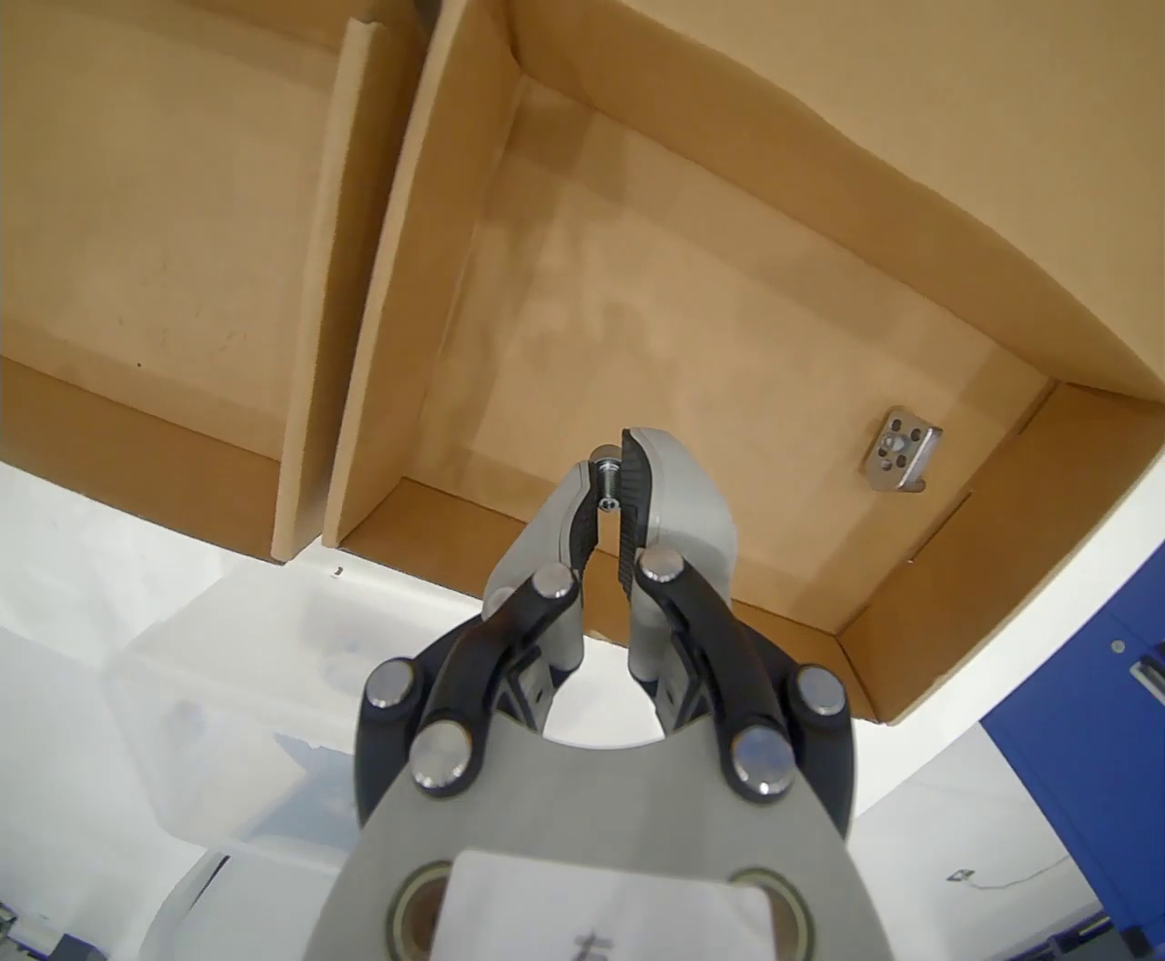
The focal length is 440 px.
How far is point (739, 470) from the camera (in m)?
0.24
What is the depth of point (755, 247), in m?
0.20
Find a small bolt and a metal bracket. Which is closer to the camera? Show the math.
Small bolt: pixel (604, 480), depth ≈ 12.6 cm
Metal bracket: pixel (899, 450), depth ≈ 22.1 cm
Depths: 12.6 < 22.1
Answer: small bolt
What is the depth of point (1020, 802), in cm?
168.6
